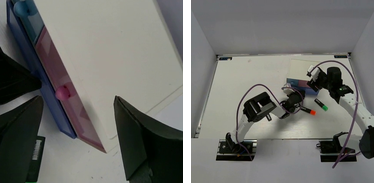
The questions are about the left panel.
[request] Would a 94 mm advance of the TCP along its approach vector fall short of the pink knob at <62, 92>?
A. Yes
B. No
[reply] B.
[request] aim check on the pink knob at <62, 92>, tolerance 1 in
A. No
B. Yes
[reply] A.
